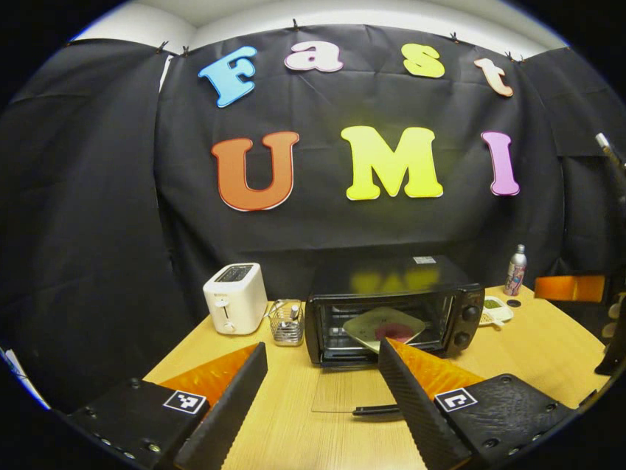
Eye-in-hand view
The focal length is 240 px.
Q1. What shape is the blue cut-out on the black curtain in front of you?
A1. The letter F

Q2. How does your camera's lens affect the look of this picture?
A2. The wide fisheye lens bends straight lines and leaves dark, rounded corners.

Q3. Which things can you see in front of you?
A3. I can see a toaster, a small oven, a wire basket, a spray can or bottle, a wooden table, and colourful letters on a black curtain, along with my gripper fingers.

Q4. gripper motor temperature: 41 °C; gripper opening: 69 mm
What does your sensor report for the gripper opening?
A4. My gripper opening reads 69 mm.

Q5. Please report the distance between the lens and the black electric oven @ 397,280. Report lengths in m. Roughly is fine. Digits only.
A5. 0.39

